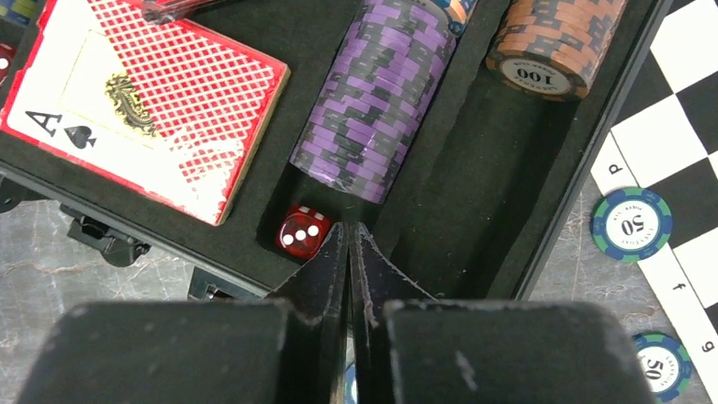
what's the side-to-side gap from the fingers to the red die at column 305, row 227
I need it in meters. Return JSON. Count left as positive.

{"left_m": 0.018}

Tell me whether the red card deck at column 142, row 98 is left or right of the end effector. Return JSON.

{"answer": "left"}

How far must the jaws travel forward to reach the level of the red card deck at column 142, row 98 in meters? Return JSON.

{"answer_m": 0.034}

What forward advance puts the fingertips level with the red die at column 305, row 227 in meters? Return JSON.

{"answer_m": 0.006}

